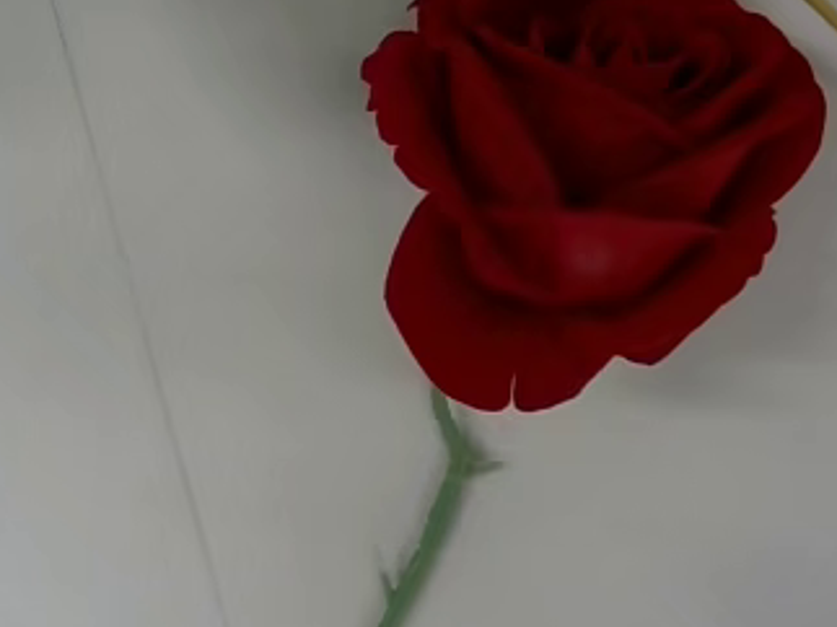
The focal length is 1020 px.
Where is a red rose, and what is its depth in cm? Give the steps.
Location: (576, 154)
Edge pixels: (416, 29), (715, 309)
Size in pixels = √((715 − 416)² + (309 − 29)²) = 410 px
Physical size ≈ 7.4 cm
Depth = focal length × physical size ÷ size in pixels = 1020 × 7.4 ÷ 410 = 18.4 cm
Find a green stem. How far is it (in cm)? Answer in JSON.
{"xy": [459, 452], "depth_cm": 27.9}
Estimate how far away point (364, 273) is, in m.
0.270
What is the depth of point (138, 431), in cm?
32.8
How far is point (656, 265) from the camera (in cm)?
17.5
